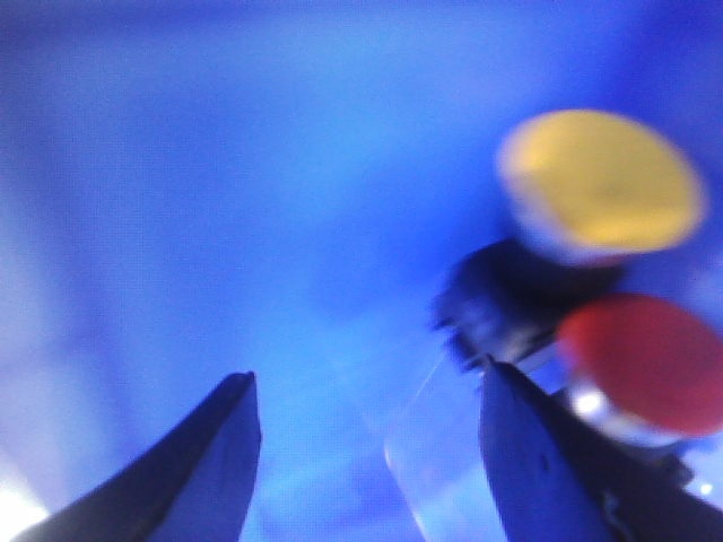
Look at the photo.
Q: Measure how far the red button at (653, 358) is from the gripper's fingertips.
A: 68 millimeters
Q: Is the yellow round cap at (621, 191) on the left or right of the gripper as seen in the photo?
A: right
Q: camera to the yellow round cap at (621, 191) distance pls
A: 134 millimeters
